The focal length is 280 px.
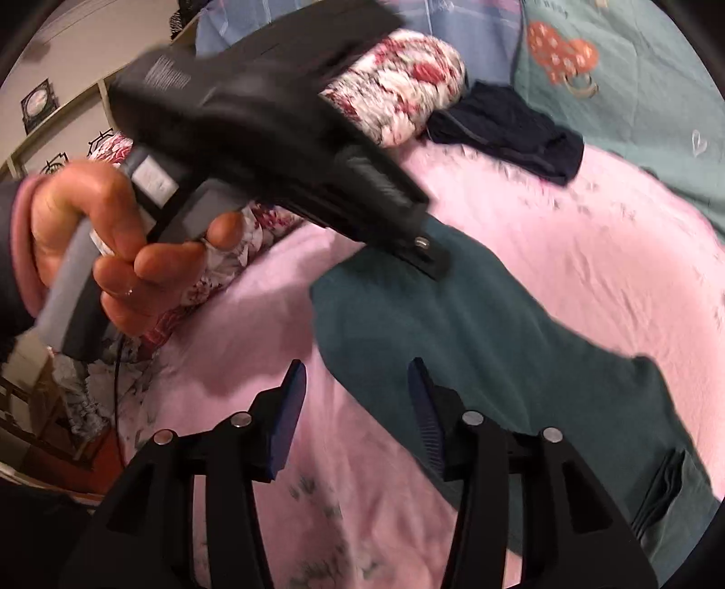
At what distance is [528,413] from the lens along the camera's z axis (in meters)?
0.15

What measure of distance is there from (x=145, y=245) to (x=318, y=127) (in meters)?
0.08

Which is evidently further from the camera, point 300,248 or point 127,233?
point 300,248

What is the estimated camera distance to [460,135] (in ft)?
1.25

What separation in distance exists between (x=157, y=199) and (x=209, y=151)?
0.133 feet

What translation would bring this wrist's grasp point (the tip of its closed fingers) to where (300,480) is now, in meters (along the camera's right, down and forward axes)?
(-0.038, 0.081, 0.018)

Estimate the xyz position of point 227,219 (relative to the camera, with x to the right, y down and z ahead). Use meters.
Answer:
(-0.053, -0.031, 0.102)

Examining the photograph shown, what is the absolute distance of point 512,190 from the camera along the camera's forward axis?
1.037 feet

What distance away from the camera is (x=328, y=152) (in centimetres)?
7.5

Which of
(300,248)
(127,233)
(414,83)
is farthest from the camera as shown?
(414,83)

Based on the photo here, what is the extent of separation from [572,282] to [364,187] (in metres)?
0.25

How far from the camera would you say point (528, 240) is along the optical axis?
0.853 feet

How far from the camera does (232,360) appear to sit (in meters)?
0.22

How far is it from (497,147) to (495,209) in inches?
5.72

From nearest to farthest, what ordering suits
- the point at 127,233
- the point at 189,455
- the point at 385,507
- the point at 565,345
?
the point at 189,455 < the point at 127,233 < the point at 385,507 < the point at 565,345

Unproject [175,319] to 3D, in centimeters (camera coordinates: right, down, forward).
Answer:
(-18.5, 2.5, 23.8)

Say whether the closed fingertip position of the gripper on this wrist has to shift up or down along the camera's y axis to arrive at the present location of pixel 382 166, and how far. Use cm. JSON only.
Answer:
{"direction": "up", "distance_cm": 7.8}

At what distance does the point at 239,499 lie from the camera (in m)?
0.05

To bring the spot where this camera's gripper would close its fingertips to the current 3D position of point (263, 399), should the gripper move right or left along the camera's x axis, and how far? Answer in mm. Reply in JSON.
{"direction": "left", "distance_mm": 35}

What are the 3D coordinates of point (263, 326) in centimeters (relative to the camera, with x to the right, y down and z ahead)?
(-8.5, 2.8, 23.8)

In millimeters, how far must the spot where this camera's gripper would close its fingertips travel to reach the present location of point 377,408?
57

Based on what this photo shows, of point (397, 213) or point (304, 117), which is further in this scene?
point (397, 213)

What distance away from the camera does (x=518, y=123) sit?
344mm

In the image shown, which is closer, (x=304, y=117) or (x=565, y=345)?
(x=304, y=117)

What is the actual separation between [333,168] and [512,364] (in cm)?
16.9

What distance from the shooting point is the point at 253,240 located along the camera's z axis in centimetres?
28.3

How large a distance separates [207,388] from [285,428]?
0.16 metres
